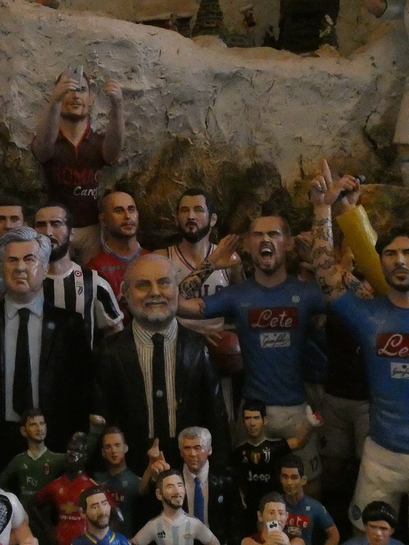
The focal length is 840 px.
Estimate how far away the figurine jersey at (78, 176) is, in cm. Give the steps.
Edges: (89, 124), (93, 225)
Real size ≈ 13.0 cm
Size in the image = √((93 - 89)² + (225 - 124)²) = 101 px
Distance from the camera = focal length × real size / size in the image = 840 × 13.0 / 101 = 108.1 cm
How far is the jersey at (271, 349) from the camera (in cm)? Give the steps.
Edges: (289, 276), (288, 405)
Real size ≈ 13.1 cm
Size in the image = √((289 - 288)² + (405 - 276)²) = 129 px
Distance from the camera = focal length × real size / size in the image = 840 × 13.1 / 129 = 85.3 cm
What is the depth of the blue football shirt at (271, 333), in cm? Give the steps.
Edges: (289, 276), (288, 405)
Real size ≈ 13.0 cm
Size in the image = √((289 - 288)² + (405 - 276)²) = 129 px
Distance from the camera = focal length × real size / size in the image = 840 × 13.0 / 129 = 84.7 cm
